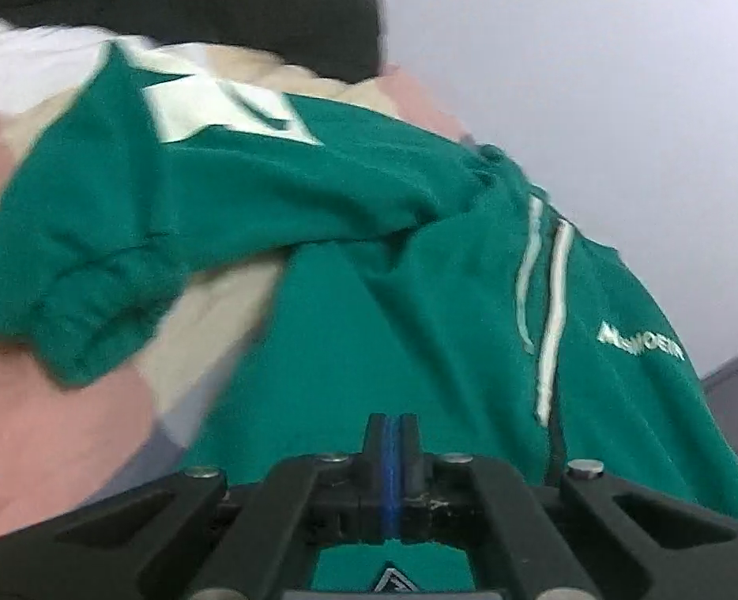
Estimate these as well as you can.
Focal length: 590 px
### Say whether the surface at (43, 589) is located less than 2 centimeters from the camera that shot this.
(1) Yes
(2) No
2

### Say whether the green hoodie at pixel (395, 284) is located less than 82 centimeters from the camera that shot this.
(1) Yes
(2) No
1

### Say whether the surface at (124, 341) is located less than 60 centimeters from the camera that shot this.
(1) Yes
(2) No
1

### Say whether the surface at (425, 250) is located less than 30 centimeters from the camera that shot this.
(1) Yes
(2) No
2

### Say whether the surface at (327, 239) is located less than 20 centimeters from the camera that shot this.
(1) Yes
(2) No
2

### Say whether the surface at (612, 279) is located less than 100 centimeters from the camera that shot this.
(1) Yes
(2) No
1

